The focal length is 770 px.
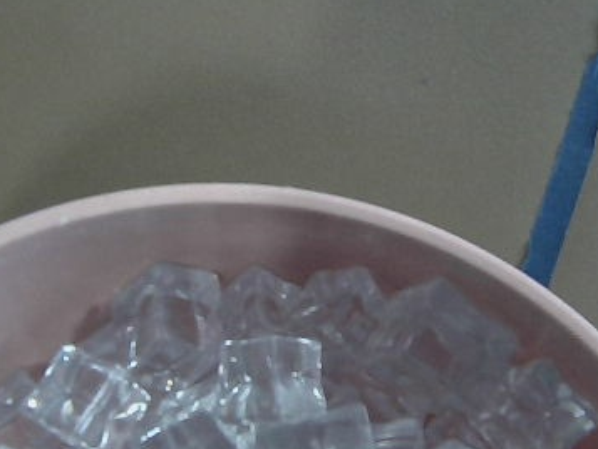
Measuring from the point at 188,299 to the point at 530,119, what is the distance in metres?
0.12

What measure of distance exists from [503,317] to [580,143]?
0.10m

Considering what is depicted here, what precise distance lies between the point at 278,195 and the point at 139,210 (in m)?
0.03

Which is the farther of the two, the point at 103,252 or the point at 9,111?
the point at 9,111

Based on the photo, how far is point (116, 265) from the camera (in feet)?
0.58

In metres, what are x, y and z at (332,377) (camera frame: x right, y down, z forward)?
(0.008, 0.036, 0.181)

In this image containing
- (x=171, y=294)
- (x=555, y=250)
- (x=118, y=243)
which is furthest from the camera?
(x=555, y=250)

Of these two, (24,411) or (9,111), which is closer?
(24,411)

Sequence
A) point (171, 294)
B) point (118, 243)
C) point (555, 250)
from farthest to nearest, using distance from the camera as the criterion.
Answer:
point (555, 250)
point (171, 294)
point (118, 243)

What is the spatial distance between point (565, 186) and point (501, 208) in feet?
0.07

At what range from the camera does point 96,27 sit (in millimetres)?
239

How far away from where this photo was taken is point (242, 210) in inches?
5.62

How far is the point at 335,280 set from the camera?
0.18 m

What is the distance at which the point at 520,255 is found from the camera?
0.23 m

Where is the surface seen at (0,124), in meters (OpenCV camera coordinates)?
(-0.090, -0.030, 0.240)

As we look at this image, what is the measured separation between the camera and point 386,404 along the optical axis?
0.584ft

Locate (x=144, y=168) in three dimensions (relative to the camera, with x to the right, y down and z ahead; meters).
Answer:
(-0.047, -0.017, 0.238)

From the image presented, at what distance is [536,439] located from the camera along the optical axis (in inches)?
6.69

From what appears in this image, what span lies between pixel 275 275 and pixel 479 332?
2.00 inches

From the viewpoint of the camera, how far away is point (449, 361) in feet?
0.56

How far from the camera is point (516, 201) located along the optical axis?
235mm

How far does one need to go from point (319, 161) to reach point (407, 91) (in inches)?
1.36
